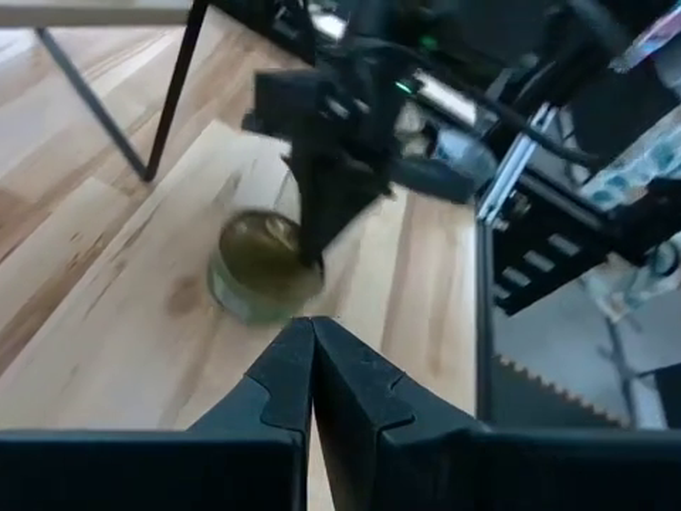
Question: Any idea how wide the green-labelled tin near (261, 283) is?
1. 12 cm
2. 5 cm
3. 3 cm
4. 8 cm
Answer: 4. 8 cm

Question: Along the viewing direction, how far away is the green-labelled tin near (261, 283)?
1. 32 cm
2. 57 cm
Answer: 1. 32 cm

